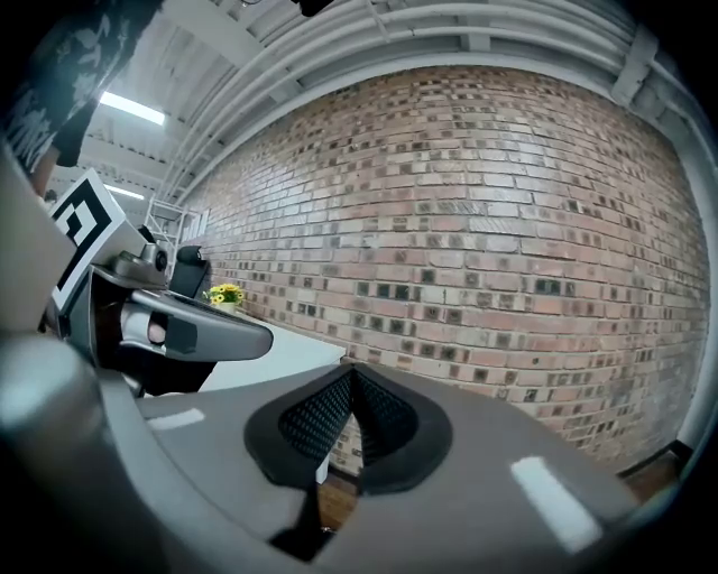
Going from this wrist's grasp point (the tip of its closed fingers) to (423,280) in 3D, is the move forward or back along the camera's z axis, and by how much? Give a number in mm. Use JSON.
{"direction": "forward", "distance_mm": 407}

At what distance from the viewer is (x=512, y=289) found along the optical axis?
40.0cm

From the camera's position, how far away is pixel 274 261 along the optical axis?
0.803 m

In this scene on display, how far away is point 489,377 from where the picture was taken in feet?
1.306

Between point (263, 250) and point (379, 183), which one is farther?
point (263, 250)

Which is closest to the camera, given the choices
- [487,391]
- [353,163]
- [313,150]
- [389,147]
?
[487,391]

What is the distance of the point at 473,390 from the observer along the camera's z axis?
1.351 ft

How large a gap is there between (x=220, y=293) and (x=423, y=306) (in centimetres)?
88.0

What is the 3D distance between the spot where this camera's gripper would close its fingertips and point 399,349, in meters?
0.473

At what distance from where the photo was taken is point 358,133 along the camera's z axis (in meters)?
0.670

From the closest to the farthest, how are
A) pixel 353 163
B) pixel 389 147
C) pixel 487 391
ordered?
pixel 487 391 → pixel 389 147 → pixel 353 163

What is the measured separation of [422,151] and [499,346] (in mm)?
729

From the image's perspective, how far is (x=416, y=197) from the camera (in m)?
0.541

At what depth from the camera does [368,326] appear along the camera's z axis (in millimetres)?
574

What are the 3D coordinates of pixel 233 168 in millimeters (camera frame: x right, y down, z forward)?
(-1158, -1058, 1220)

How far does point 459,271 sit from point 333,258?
1.463ft

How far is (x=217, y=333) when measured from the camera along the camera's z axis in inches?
3.34

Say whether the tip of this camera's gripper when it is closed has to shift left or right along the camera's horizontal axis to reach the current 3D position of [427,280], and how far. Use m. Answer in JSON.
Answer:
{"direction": "right", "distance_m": 0.228}

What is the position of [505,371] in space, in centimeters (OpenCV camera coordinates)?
(44.7, 27.4, 38.0)

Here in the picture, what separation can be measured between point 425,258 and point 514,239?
0.959 ft

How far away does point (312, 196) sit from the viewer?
2.418 ft

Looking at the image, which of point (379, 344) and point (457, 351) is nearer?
point (457, 351)

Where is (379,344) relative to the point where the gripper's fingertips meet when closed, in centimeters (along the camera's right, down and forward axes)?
(8.3, 16.3, 44.6)

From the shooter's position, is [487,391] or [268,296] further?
[268,296]

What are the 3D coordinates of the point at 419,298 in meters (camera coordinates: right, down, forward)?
(0.194, 0.056, 0.515)

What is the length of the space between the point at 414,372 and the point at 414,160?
0.757 meters

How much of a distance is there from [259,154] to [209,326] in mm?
1545
